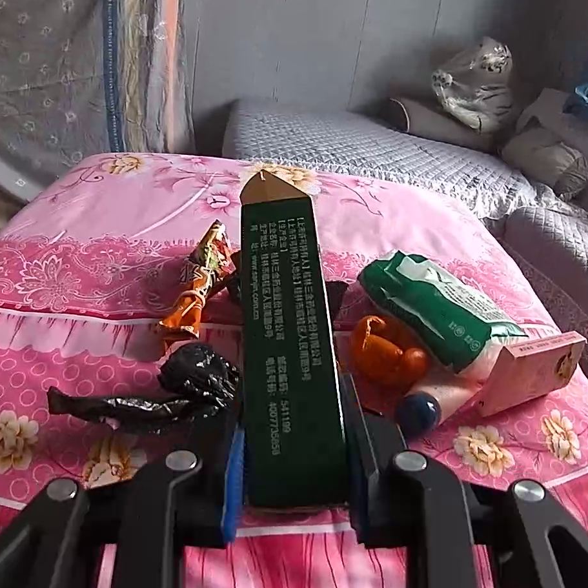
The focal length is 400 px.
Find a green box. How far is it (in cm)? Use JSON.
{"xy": [291, 390], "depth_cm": 9.7}
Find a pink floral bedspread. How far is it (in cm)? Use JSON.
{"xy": [76, 274], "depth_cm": 35.9}
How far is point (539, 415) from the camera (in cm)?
28.2
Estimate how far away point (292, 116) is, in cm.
156.6
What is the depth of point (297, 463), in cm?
8.9
